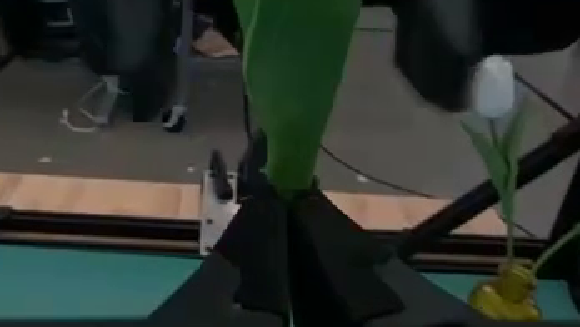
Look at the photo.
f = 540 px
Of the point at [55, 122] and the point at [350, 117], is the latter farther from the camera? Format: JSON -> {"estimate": true}
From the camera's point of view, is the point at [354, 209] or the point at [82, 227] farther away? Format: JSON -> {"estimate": "point at [354, 209]"}
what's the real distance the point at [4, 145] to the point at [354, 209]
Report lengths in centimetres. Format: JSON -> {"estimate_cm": 221}
